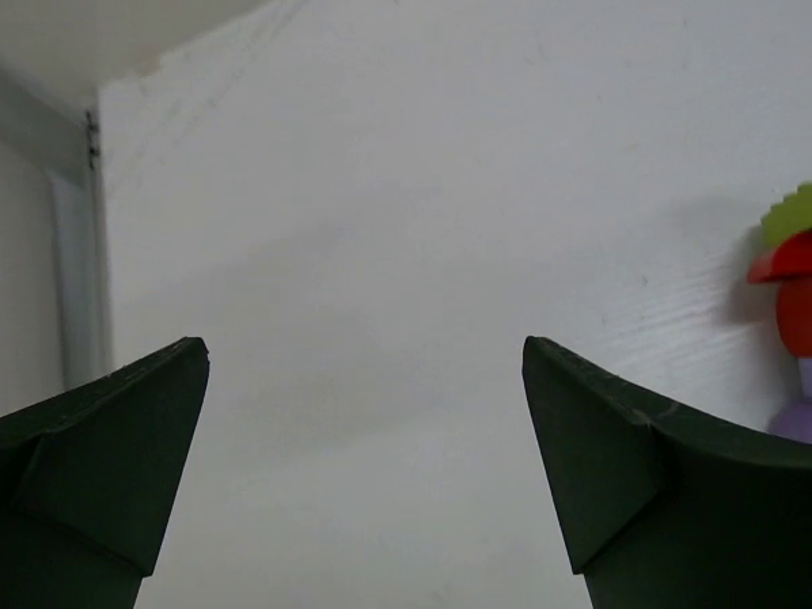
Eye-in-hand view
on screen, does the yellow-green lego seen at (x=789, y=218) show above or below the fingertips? above
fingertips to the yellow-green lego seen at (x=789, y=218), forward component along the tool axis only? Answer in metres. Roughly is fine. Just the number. 0.11
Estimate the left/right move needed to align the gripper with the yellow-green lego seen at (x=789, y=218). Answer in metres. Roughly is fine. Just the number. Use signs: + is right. 0.20
